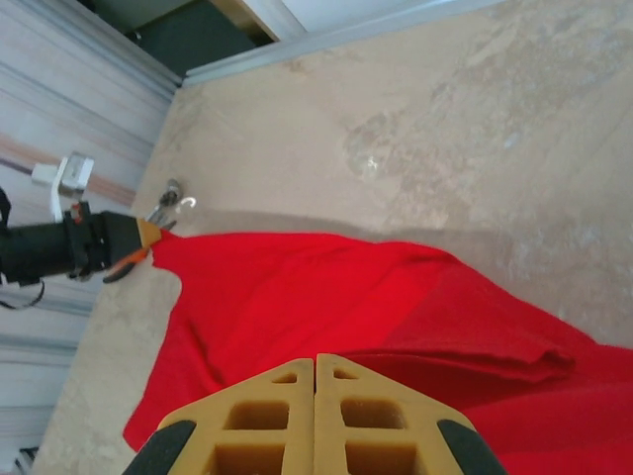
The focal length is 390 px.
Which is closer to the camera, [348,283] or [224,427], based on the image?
[224,427]

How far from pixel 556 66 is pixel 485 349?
24.7 cm

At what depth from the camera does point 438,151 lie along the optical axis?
1.211 ft

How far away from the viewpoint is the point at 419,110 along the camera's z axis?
15.66 inches

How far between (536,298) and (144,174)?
0.668 meters

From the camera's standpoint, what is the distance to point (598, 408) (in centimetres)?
21.9

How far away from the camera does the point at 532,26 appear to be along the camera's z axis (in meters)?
0.353

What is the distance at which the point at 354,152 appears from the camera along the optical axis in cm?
43.1

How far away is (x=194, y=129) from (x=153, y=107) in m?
0.187

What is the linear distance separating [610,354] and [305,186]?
12.72 inches

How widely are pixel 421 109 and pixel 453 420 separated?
0.378 m

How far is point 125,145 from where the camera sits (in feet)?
2.472

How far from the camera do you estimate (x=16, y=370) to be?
652 millimetres

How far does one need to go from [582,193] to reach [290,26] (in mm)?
545

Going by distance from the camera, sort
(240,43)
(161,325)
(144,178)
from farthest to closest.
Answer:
1. (240,43)
2. (144,178)
3. (161,325)

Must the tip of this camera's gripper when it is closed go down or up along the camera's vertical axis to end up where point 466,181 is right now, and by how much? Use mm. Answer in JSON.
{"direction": "up", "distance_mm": 81}

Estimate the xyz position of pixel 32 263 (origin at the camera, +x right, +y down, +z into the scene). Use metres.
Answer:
(-0.270, 0.027, 0.370)

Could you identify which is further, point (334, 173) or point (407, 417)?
point (334, 173)

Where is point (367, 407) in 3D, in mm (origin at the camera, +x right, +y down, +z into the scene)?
(10, 32, 73)

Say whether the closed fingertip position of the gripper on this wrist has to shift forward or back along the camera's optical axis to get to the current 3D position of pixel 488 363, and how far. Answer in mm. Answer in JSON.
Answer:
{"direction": "forward", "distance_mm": 162}

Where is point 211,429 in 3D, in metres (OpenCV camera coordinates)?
(-0.016, 0.031, 0.062)

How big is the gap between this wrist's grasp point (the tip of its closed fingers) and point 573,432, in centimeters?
21.3

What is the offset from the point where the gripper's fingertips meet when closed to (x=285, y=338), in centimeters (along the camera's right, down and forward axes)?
(-3.0, 7.0, 29.8)

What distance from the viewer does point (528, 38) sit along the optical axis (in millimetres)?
352

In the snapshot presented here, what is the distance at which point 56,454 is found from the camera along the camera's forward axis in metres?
0.592

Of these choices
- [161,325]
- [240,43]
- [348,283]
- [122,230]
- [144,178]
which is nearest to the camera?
[348,283]

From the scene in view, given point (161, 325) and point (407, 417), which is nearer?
point (407, 417)
